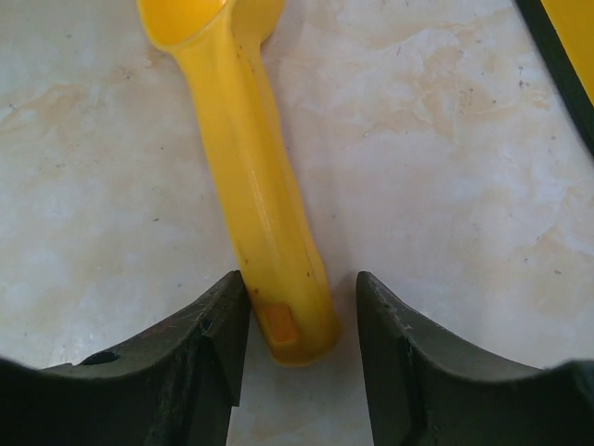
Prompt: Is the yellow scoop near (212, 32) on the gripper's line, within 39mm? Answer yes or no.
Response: no

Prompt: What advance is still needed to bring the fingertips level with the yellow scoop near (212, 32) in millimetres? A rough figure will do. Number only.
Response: 47

